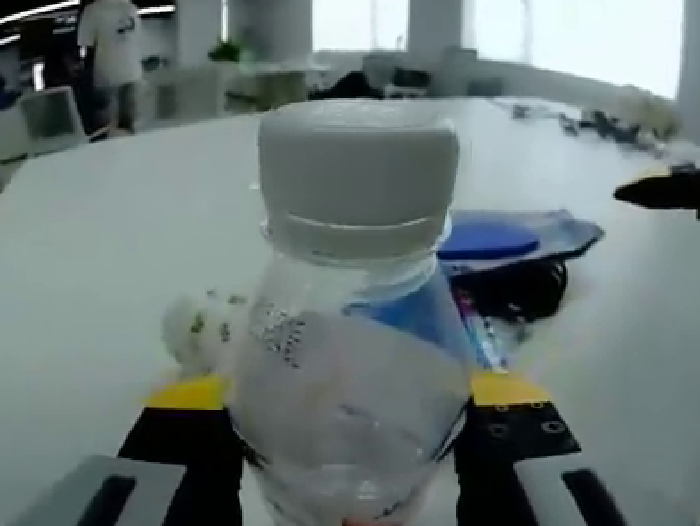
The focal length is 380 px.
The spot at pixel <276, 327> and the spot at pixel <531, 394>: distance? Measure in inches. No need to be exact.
3 in
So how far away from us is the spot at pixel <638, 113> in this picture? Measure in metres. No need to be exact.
1.15 m
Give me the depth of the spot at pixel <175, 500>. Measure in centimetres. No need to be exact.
6 cm
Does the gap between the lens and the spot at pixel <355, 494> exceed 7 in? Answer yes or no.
no
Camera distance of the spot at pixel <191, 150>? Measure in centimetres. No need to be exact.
68 cm
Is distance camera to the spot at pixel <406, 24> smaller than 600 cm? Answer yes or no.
yes
